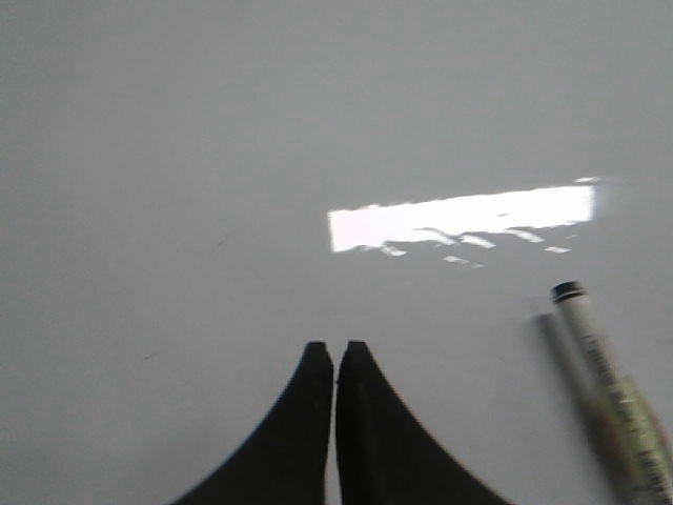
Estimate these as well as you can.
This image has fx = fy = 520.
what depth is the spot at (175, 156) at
12.3 inches
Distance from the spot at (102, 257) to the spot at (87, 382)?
2.6 inches
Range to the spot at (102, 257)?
11.1 inches
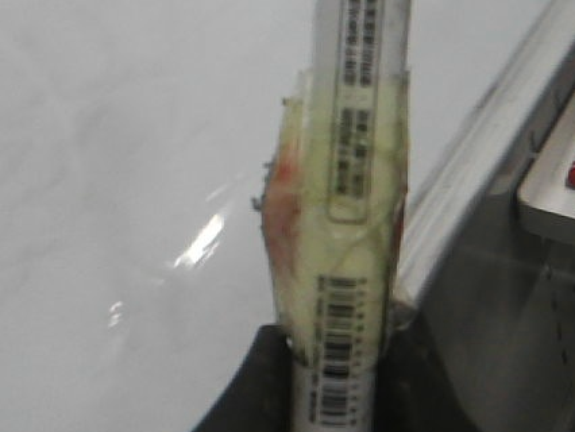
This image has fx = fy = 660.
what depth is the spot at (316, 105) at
3.7 inches
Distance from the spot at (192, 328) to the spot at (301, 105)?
3.8 inches
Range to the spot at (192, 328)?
7.0 inches
